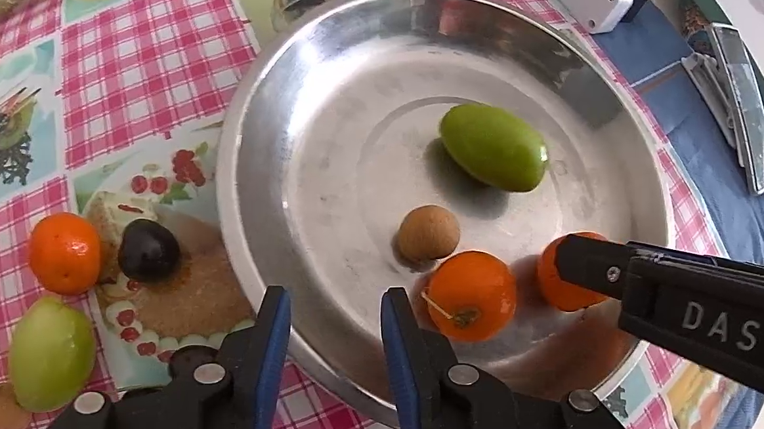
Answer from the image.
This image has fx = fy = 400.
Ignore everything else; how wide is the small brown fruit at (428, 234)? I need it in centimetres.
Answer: 2.8 cm
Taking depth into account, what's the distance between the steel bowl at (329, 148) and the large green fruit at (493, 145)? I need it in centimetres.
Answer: 8.0 cm
